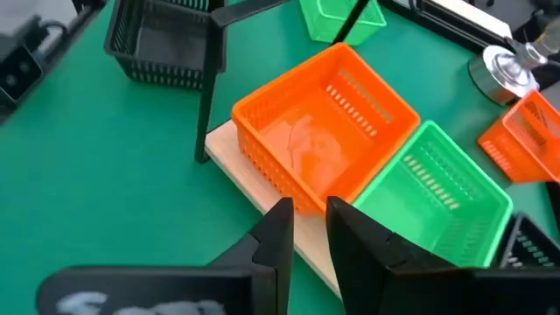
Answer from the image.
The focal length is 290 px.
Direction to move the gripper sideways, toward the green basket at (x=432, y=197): right.
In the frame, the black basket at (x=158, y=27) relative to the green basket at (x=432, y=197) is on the left.
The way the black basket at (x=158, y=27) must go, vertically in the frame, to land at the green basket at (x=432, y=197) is down.
